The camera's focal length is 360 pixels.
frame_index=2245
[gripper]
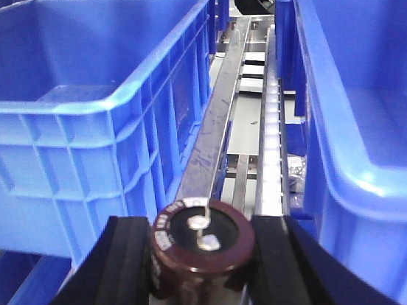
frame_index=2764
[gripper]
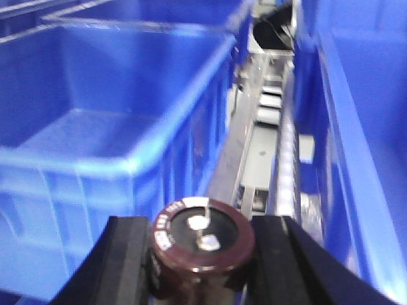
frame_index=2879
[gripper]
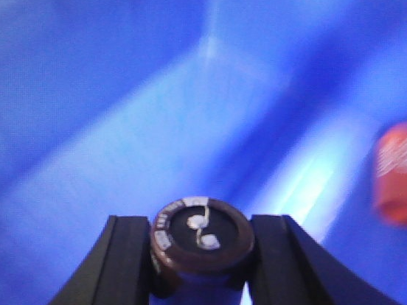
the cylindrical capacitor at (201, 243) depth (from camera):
9.4 centimeters
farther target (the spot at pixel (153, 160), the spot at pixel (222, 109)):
The spot at pixel (222, 109)
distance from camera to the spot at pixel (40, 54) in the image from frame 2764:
56.4 centimeters
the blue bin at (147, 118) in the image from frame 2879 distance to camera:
37.0 centimeters
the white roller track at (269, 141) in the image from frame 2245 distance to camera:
52.8 centimeters
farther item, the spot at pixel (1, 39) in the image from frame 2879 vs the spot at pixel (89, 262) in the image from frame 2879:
The spot at pixel (1, 39) in the image from frame 2879
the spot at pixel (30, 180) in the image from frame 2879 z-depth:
30.8 centimeters
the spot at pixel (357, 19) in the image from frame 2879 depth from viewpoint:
33.8 centimeters
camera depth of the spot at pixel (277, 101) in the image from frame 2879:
41.4 centimeters
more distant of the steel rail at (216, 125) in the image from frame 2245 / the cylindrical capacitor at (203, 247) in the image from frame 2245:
The steel rail
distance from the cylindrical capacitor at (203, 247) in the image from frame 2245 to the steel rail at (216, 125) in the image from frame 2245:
42.2 centimeters
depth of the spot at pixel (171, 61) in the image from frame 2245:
36.1 centimeters
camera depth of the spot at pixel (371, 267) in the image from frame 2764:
16.6 centimeters
